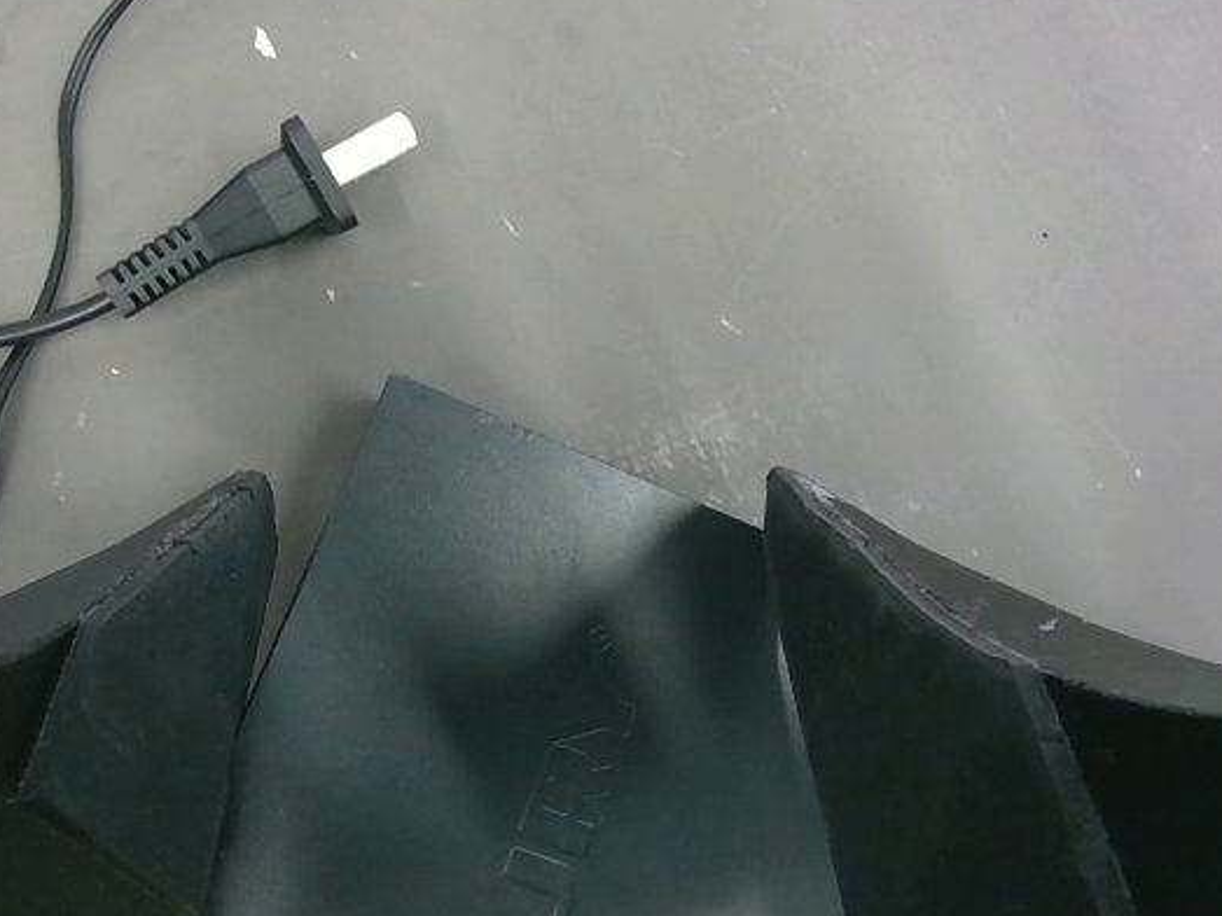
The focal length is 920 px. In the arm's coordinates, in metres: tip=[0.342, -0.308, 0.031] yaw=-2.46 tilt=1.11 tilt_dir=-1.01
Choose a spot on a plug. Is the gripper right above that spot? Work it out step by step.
Plug: pixel (286, 192)
Going straight down, the gripper lands at: (524, 497)
Gap right in the image ≈ -0.040 m
Gap up in the image ≈ 0.048 m
Image right, in the arm's axes = (cos(yaw), sin(yaw)) = (cos(-2.46), sin(-2.46)) = (-0.777, -0.630)
Image up, in the arm's axes = (-sin(yaw), cos(yaw)) = (0.630, -0.777)
Move = gap right × image right + gap up × image up = -0.040 × (-0.777, -0.630) + 0.048 × (0.630, -0.777) = (0.061, -0.012) m
Target = tip + move = (0.342, -0.308) + (0.061, -0.012) = (0.403, -0.320) m
Length of the move = √(0.061² + (-0.012)²) = 0.062 m
Lined up (within 0.02 m)? 0.062 ≥ 0.02, so no
